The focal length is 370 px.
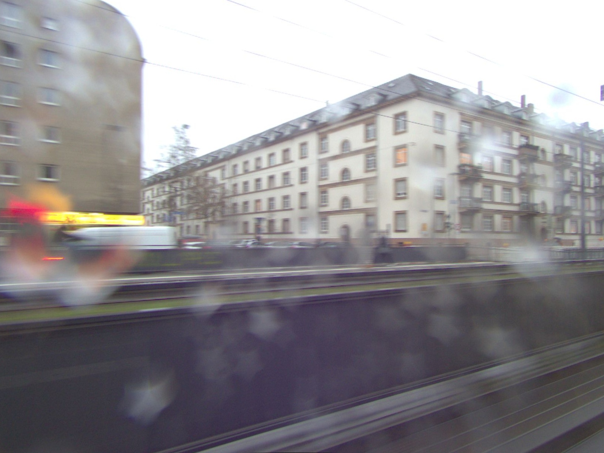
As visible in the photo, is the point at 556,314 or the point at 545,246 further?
the point at 545,246

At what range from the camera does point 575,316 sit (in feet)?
13.6

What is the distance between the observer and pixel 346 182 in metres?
42.6

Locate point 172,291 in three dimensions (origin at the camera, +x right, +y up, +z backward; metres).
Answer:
(-3.63, -1.76, -10.33)

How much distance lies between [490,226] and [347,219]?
621 inches

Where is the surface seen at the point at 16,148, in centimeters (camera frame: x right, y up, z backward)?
(-2035, 533, -2616)

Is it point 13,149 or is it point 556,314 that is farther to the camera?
point 13,149

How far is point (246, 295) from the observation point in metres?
9.78

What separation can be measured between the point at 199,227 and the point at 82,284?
6524 cm

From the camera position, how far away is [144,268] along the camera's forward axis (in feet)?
39.9

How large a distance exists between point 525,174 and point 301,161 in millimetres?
26882

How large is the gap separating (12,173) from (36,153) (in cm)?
206

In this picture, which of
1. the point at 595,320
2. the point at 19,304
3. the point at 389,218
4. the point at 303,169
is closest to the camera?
the point at 595,320

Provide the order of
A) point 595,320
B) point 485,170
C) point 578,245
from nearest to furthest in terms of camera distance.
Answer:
point 595,320 → point 578,245 → point 485,170

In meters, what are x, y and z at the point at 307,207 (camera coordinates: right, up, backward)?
(0.63, 2.30, -47.89)

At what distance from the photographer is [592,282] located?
4468mm

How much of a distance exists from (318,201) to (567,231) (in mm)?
33826

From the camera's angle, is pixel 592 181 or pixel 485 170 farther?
pixel 592 181

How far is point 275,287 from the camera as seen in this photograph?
1097 centimetres

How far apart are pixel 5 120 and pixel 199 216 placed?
3840cm

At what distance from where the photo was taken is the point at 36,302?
373 inches

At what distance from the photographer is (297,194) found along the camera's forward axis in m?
49.3

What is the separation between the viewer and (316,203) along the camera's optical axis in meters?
46.4
